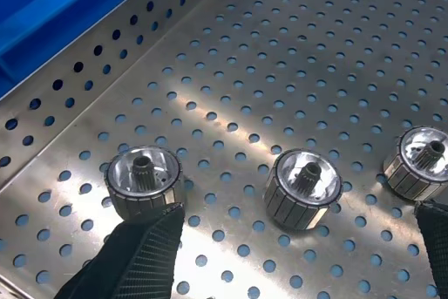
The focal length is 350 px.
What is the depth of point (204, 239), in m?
0.185
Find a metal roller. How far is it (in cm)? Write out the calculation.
Location: (145, 174)
Edges: (108, 190), (180, 167)
Apparent size = √((180 − 108)² + (190 − 167)²) = 76 px
Real size ≈ 3.7 cm
Depth = focal length × real size / apparent size = 350 × 3.7 / 76 = 17.0 cm
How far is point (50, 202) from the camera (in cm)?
18.8
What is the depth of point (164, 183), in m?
0.174
